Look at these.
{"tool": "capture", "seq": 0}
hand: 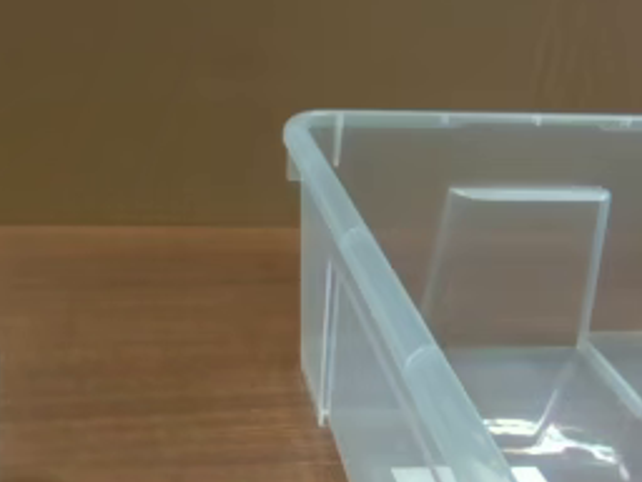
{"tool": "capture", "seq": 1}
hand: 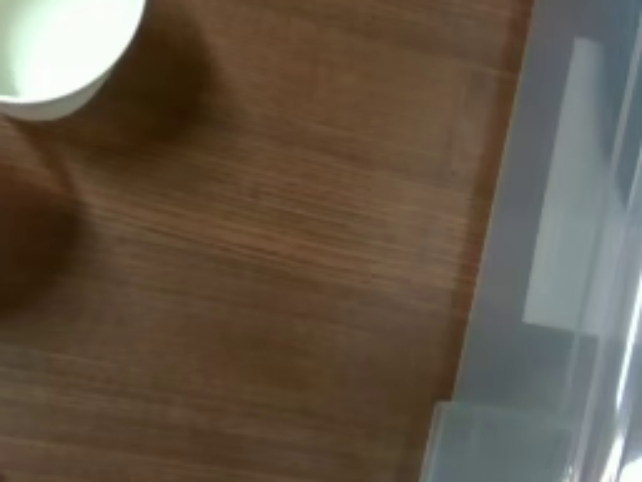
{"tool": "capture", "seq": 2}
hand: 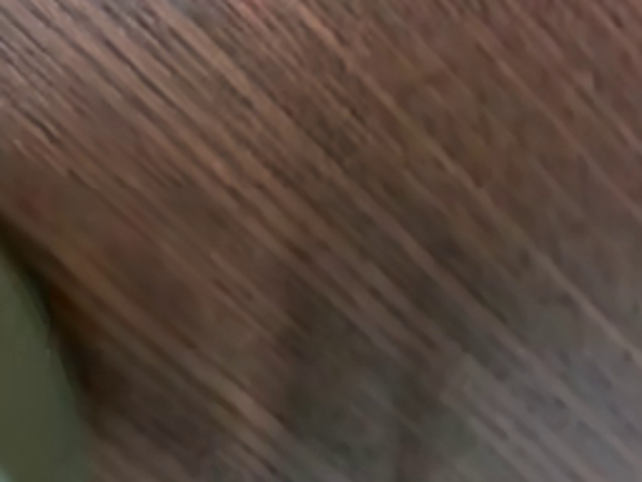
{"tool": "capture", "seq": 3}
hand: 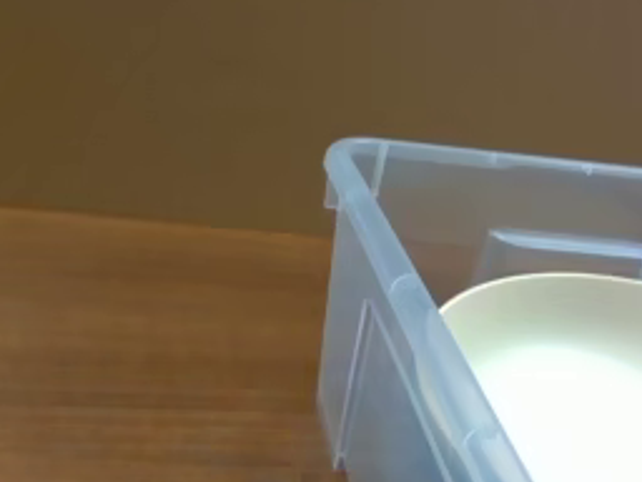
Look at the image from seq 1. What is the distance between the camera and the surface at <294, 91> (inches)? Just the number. 13.4
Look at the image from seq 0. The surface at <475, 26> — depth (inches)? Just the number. 23.6
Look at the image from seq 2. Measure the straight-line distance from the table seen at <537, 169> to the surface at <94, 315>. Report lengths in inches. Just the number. 2.0
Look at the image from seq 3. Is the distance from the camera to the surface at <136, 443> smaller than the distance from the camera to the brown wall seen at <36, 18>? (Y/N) Y
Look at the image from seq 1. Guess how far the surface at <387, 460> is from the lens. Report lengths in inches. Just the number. 13.5
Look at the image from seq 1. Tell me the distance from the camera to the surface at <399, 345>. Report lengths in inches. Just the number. 13.7
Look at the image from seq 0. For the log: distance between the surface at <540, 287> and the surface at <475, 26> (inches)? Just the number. 8.4
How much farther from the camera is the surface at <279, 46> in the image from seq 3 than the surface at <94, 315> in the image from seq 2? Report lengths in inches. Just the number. 19.1
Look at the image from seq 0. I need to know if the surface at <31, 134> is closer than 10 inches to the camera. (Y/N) N
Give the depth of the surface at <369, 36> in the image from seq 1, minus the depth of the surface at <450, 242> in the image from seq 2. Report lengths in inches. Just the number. 10.2
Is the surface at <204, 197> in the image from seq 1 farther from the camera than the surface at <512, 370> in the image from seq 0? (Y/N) N
